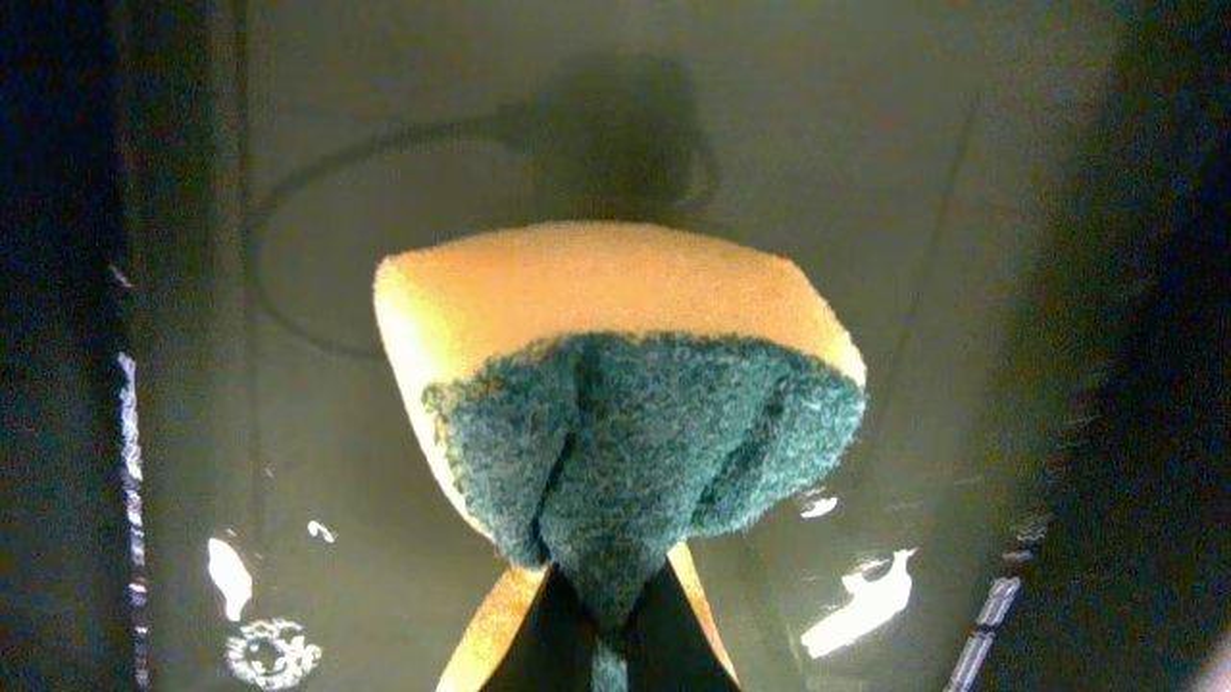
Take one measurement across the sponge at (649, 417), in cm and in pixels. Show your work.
Actual size ≈ 5.3 cm
Edge pixels: (509, 232), (734, 529)
Size in pixels = √((734 - 509)² + (529 - 232)²) = 373 px
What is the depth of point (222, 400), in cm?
11.8
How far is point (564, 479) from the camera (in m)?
0.08
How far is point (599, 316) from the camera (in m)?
0.07
